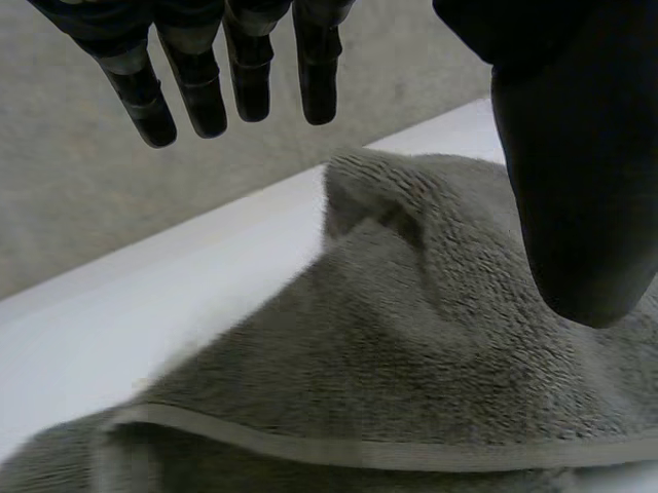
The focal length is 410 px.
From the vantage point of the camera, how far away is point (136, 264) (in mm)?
525

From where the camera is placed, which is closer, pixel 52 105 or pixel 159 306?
pixel 159 306

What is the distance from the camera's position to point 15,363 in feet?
1.252

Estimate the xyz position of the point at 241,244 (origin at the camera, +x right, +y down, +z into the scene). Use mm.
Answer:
(-107, -6, 488)

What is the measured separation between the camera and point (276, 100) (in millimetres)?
646

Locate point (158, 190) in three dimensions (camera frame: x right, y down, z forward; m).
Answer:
(-0.258, -0.090, 0.606)

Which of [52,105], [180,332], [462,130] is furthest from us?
[462,130]

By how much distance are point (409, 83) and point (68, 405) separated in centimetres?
70.3

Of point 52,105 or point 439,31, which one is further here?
point 439,31

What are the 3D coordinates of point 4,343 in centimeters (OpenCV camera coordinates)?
(-34.8, 10.0, 42.8)

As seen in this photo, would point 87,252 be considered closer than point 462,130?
Yes

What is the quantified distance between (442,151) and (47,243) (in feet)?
1.947

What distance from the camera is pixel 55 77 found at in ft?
1.693

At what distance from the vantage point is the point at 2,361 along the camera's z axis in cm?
39.4

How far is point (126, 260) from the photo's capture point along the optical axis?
0.551 metres

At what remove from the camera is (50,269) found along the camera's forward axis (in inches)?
22.50

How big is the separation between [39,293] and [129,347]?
28.0 centimetres

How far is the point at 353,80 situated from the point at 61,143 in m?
0.455

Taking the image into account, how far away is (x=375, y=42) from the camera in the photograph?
2.272 ft

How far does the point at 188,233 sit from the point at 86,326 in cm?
20.0

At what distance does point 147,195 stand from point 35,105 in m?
0.173

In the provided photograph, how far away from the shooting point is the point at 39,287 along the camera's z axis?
0.558 metres

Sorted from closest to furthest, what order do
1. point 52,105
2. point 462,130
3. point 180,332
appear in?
point 180,332, point 52,105, point 462,130
